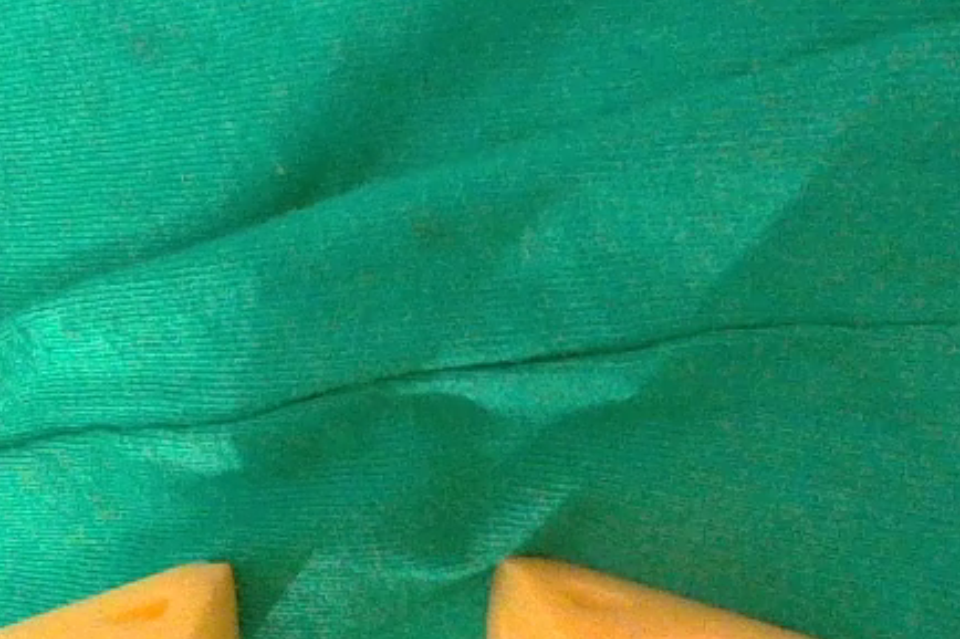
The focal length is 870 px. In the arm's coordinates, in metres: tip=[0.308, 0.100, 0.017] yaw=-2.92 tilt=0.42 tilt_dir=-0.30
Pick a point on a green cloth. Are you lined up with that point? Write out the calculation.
Green cloth: at (361, 171)
Where the gripper would land: (373, 595)
Gap right in the image ~ -0.002 m
Gap up in the image ~ 0.047 m
Image right, in the arm's axes = (cos(yaw), sin(yaw)) = (cos(-2.92), sin(-2.92)) = (-0.976, -0.220)
Image up, in the arm's axes = (-sin(yaw), cos(yaw)) = (0.220, -0.976)
Move = gap right * image right + gap up * image up = -0.002 * (-0.976, -0.220) + 0.047 * (0.220, -0.976) = (0.012, -0.045) m
Target = tip + move = (0.308, 0.100) + (0.012, -0.045) = (0.320, 0.055) m
Distance to move = sqrt(0.012**2 + (-0.045)**2) = 0.047 m
Lined up (within 0.02 m)? 0.047 >= 0.02, so no
